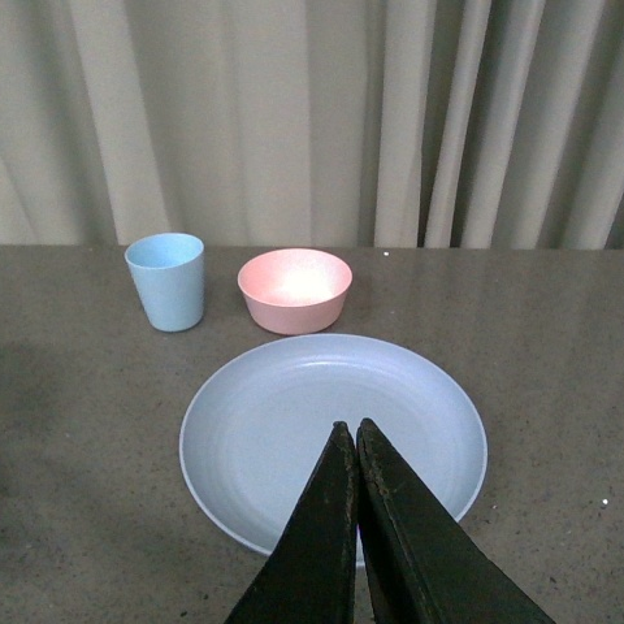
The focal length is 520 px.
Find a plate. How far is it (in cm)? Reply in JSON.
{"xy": [260, 419], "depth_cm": 42.7}
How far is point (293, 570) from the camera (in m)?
0.063
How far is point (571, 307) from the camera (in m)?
0.590
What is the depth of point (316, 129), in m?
0.629
